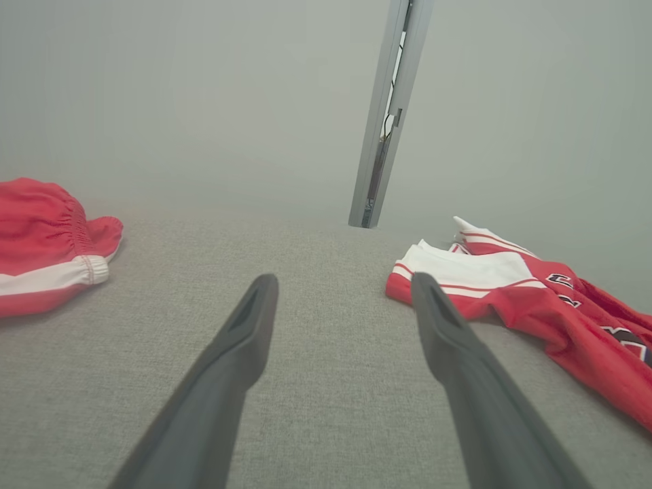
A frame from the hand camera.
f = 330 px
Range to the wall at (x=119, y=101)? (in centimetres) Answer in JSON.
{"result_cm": 63.9}
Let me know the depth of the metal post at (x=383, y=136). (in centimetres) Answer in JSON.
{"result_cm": 66.4}
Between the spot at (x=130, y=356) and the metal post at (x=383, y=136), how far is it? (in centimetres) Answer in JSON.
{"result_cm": 58.4}
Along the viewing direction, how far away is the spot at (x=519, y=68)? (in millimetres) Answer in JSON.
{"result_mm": 589}
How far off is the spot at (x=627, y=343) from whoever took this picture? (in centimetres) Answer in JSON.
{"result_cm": 25.4}
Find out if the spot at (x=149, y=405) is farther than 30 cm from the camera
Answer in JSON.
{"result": false}
